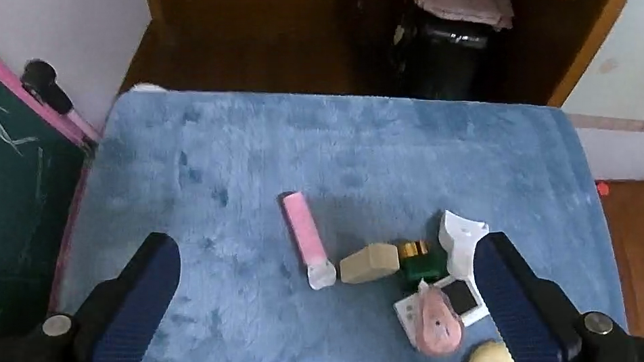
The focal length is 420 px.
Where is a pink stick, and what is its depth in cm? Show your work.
Location: (305, 239)
Opposite edges: (290, 192), (326, 286)
Apparent span = sqrt((326 - 290)**2 + (286 - 192)**2) = 101 px
Actual span ~ 10.4 cm
Depth = focal length * actual span / apparent span = 420 * 10.4 / 101 = 43.2 cm
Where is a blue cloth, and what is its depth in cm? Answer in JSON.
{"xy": [214, 215], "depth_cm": 43.0}
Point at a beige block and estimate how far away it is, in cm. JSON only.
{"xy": [371, 264], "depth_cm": 35.3}
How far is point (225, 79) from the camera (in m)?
1.42
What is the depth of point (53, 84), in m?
0.52
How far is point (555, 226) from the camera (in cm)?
43.0
